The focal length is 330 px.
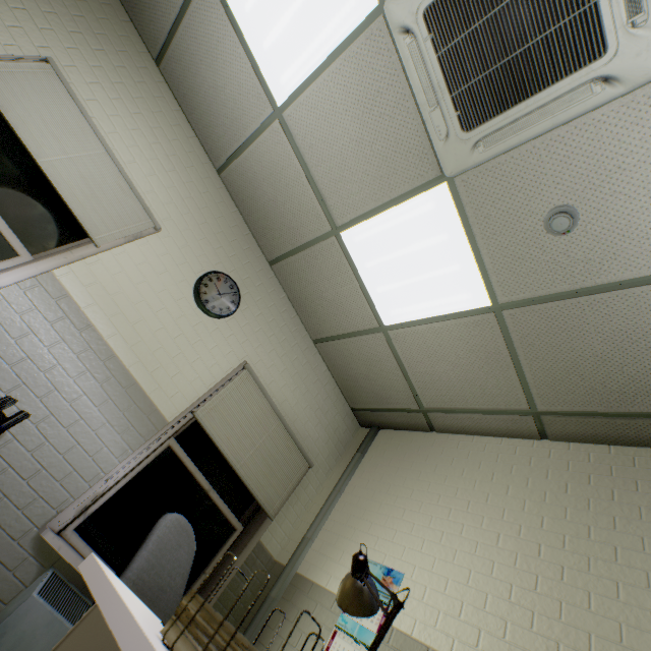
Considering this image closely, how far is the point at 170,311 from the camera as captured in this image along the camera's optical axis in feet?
8.84

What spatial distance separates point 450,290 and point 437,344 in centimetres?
54

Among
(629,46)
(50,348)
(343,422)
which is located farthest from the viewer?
(343,422)

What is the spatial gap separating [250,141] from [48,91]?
55.4 inches

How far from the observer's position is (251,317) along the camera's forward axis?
325 centimetres

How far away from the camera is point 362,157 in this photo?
2.36 meters

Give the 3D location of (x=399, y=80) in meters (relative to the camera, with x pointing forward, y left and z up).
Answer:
(2.00, -0.45, 1.50)

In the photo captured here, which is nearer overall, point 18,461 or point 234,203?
point 18,461

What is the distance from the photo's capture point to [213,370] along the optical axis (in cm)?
288

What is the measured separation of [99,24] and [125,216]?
5.41ft

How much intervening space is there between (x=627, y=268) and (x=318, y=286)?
2.27m

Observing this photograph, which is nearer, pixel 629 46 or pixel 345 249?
pixel 629 46

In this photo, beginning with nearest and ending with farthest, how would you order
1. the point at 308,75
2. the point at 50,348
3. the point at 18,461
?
the point at 18,461 → the point at 50,348 → the point at 308,75

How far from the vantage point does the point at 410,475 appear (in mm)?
3098

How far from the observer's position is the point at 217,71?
2.64m

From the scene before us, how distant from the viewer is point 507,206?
203cm

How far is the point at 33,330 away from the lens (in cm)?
207

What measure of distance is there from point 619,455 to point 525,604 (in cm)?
128

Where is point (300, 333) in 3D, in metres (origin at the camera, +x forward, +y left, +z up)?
(3.67, 0.28, -0.09)

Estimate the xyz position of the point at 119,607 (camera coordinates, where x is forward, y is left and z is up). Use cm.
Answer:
(73, 46, -63)

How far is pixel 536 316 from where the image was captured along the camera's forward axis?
7.45 ft

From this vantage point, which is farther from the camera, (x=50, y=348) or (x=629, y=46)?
(x=50, y=348)

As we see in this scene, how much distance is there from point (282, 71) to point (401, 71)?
0.91 m
